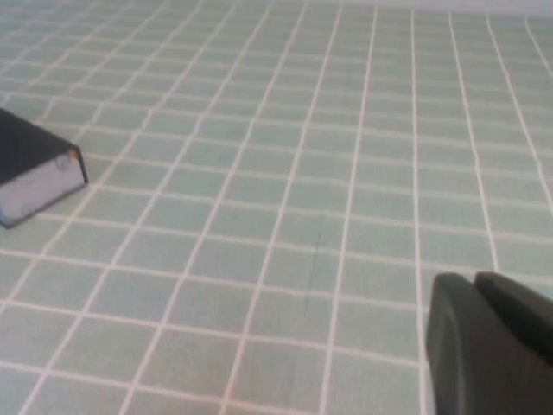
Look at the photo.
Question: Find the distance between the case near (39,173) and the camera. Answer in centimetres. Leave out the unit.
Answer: 37.5

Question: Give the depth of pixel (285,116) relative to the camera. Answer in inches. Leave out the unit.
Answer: 19.9

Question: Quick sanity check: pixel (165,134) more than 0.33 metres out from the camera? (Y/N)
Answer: Y

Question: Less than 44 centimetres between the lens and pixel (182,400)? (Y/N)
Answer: Y

